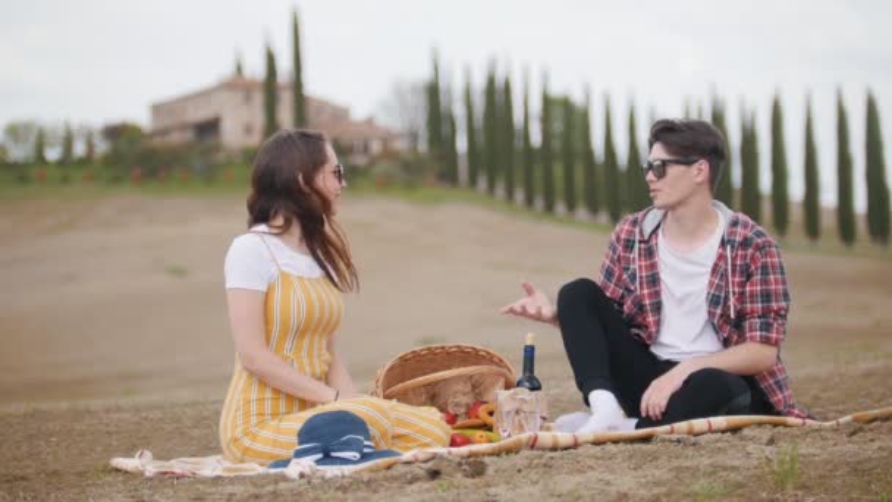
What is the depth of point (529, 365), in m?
4.24
